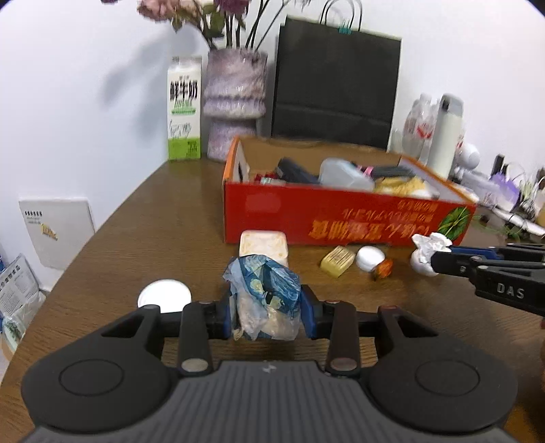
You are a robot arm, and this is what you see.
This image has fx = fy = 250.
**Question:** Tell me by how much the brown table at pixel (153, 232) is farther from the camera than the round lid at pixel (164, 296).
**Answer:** 4.1 inches.

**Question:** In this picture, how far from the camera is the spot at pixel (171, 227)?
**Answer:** 11.3 inches.

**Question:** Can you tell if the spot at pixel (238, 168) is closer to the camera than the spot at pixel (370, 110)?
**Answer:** Yes.

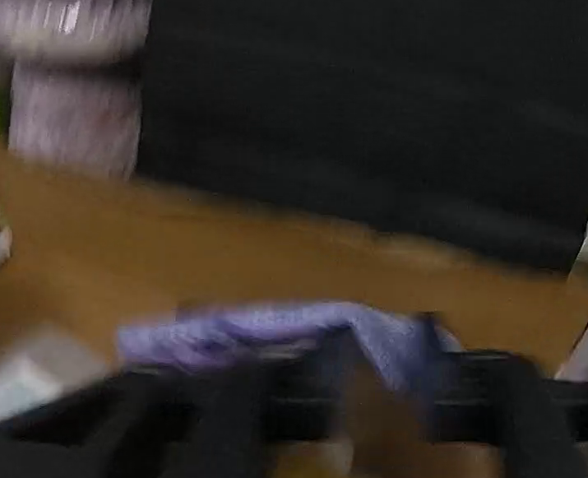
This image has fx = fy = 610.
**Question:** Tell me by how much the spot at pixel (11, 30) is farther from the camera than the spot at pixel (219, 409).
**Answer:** 9.7 inches.

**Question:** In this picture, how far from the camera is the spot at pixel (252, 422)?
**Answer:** 3.1 inches.

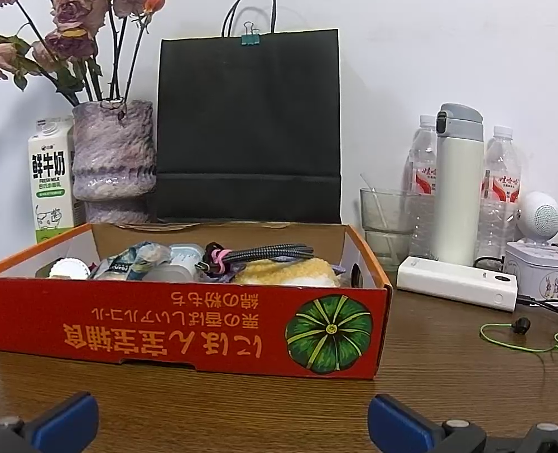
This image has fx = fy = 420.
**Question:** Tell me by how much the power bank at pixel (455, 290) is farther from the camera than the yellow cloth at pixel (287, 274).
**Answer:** 3.7 inches.

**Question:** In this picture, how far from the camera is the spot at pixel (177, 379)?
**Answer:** 10.7 inches.

